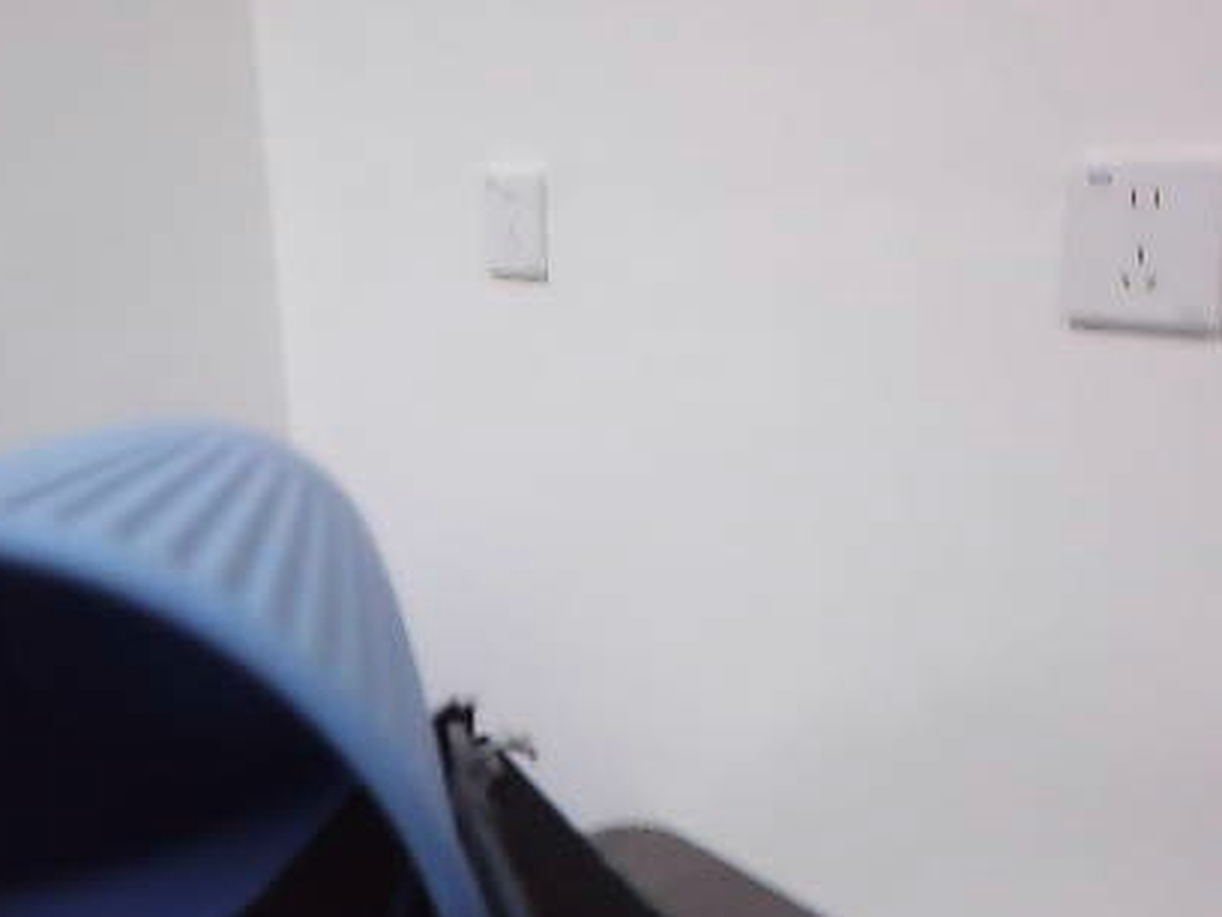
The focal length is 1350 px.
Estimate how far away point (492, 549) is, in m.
1.176
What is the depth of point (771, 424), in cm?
91.0
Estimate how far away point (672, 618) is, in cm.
103.2
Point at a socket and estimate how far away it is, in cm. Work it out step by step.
Pixel: (1148, 244)
Edge pixels: (1143, 334), (1153, 158)
Size in the image = √((1153 - 1143)² + (334 - 158)²) = 176 px
Real size ≈ 8.7 cm
Distance = focal length · real size / size in the image = 1350 · 8.7 / 176 = 66.7 cm
